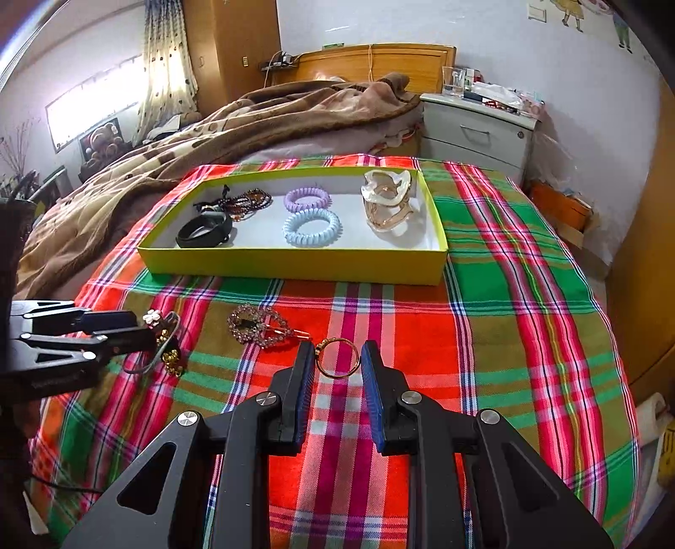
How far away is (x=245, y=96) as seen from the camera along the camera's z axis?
3.622 feet

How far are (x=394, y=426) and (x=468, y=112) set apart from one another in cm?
90.0

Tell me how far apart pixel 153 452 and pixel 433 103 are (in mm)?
978

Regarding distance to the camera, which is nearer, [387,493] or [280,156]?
[387,493]

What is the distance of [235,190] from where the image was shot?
30.4 cm

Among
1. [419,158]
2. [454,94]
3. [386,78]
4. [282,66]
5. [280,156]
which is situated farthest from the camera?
[282,66]

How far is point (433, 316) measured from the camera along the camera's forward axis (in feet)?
0.54

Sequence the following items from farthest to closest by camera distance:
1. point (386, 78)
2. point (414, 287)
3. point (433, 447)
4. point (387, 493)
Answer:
point (386, 78)
point (414, 287)
point (387, 493)
point (433, 447)

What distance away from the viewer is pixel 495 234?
227 mm

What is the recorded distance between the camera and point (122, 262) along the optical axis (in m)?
0.24

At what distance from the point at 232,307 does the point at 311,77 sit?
1.84 meters

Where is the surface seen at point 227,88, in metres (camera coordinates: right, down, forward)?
(-0.806, -1.456, 1.408)

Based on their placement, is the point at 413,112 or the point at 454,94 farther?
the point at 413,112

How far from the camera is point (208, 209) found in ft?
0.85

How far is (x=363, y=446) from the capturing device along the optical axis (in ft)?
0.38

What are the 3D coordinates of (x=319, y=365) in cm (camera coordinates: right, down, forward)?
(-1.0, 4.8, 14.8)

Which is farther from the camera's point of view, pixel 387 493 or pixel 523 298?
pixel 523 298

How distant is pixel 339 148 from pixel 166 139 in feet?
3.65

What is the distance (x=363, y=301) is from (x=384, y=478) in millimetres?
116

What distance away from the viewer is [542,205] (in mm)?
759

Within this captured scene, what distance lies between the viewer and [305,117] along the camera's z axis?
23.93 inches

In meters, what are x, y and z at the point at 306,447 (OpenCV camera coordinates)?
(-0.015, 0.085, 0.116)

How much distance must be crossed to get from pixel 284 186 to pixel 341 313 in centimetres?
19.5
